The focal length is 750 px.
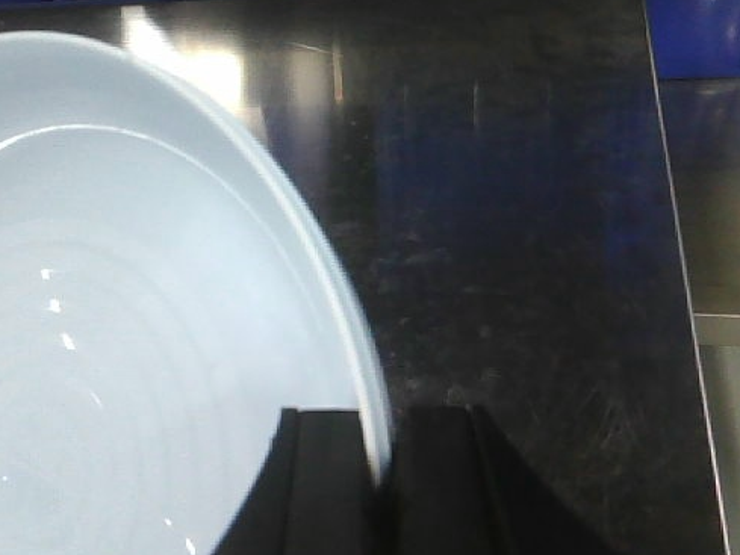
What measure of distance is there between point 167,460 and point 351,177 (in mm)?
262

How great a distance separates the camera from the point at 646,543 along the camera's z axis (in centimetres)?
26.7

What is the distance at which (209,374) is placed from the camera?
0.167 metres

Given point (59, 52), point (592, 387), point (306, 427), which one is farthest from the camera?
point (592, 387)

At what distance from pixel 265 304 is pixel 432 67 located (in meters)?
0.333

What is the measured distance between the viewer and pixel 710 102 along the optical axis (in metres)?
0.950

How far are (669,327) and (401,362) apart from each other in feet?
0.376

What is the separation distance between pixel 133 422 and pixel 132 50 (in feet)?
1.363

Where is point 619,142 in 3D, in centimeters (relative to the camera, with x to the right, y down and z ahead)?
(13.1, -7.1, 39.0)

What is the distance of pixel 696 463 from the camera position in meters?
0.278

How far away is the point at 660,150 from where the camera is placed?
384 millimetres

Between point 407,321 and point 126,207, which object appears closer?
point 126,207

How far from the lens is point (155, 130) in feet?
0.541

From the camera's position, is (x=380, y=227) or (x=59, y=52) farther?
(x=380, y=227)

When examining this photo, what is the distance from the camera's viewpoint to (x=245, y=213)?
0.159 m

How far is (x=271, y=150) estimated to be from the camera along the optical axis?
43.4 cm

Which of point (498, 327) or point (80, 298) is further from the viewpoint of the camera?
point (498, 327)

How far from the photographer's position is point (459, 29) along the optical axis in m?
0.476

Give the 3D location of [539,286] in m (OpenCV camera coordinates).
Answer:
(0.077, 0.004, 0.341)

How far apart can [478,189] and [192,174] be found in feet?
0.790

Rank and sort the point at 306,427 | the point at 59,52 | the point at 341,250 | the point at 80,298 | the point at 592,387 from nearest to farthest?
the point at 306,427 < the point at 59,52 < the point at 80,298 < the point at 592,387 < the point at 341,250

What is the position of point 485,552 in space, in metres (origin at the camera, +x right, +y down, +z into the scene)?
(0.013, 0.031, 0.084)

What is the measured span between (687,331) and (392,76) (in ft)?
0.782
